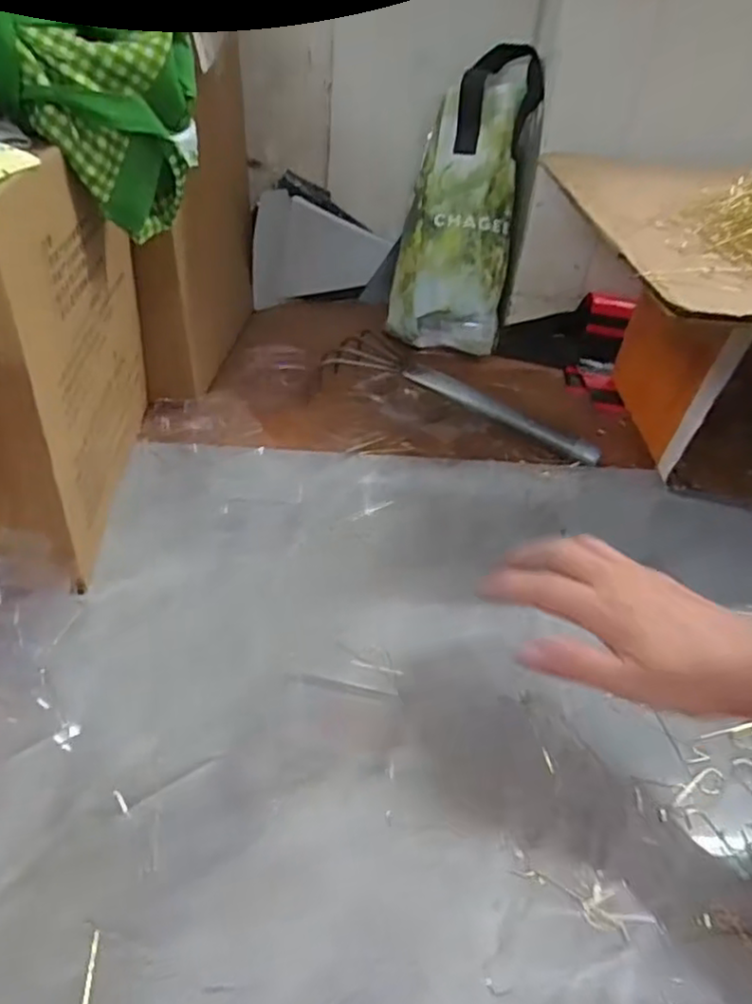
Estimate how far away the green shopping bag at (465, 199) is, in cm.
79.4
